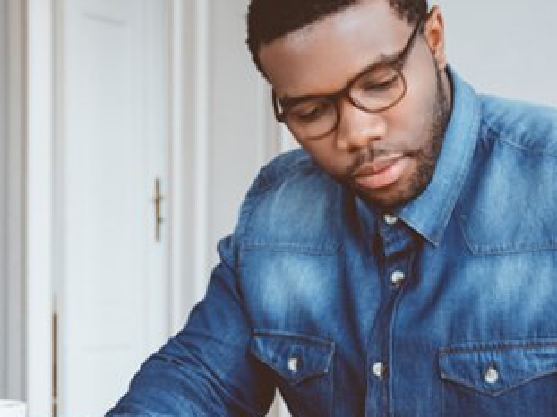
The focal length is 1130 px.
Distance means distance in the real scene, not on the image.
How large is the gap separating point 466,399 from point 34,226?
2.50 meters

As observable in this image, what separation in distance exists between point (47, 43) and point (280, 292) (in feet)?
7.68

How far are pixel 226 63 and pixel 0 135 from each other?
31.3 inches

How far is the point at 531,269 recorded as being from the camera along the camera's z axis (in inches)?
51.4

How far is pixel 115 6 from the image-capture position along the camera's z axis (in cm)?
380

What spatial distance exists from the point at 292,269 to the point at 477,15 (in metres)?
1.31

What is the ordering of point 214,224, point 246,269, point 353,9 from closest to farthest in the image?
point 353,9 < point 246,269 < point 214,224

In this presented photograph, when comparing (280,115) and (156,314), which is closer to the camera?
(280,115)

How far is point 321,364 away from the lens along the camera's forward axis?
1431 millimetres

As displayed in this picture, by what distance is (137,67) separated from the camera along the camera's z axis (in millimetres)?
3837

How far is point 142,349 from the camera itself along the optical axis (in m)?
3.82

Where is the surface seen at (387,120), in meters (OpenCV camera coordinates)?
(0.13, -0.10, 1.32)

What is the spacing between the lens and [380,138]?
1316mm

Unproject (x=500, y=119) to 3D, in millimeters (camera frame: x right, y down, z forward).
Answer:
(285, -115, 1436)

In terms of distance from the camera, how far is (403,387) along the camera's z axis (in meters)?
1.34

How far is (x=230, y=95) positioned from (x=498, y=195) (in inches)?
87.2

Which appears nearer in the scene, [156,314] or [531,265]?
[531,265]

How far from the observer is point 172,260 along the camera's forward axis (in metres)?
3.70

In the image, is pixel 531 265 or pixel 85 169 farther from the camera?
pixel 85 169

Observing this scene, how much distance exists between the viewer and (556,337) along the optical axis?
128 centimetres

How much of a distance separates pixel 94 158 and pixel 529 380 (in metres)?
2.62

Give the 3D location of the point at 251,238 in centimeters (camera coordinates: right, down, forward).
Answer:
(-4, 4, 159)

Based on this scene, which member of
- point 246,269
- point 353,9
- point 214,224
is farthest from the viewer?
point 214,224
